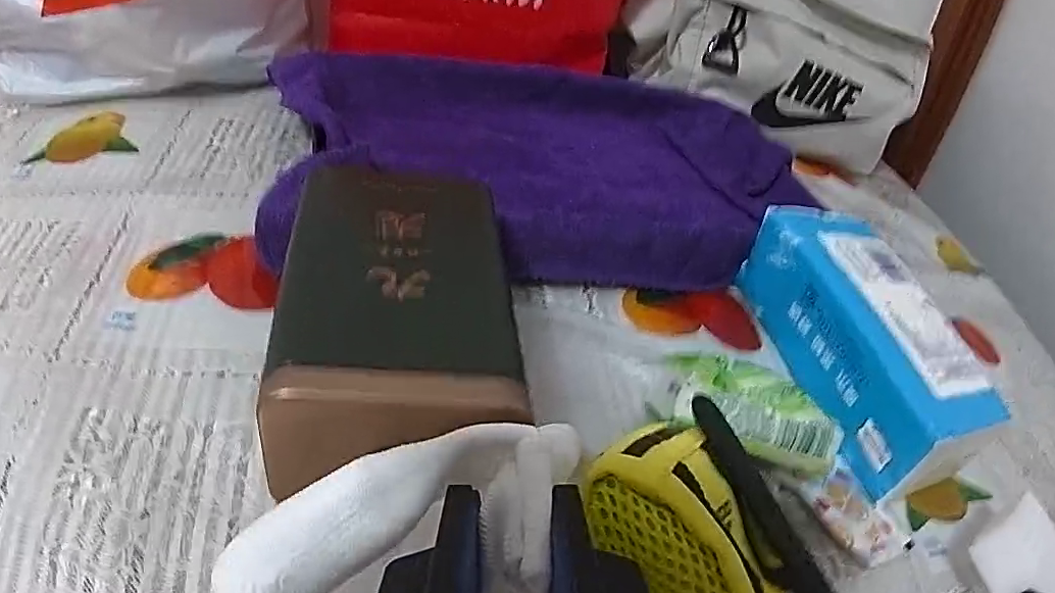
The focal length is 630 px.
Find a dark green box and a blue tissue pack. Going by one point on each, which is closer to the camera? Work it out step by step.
Dark green box: pixel (396, 299), depth ~ 19.4 cm
Blue tissue pack: pixel (867, 340), depth ~ 25.3 cm
Compare the depths: 19.4 < 25.3
Closer to the camera: dark green box
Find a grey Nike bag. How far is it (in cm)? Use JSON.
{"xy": [785, 64], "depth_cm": 47.1}
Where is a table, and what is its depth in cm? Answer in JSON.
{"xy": [10, 453], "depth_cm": 18.0}
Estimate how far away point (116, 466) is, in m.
0.192
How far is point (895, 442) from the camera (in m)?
0.239
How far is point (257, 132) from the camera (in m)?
0.367
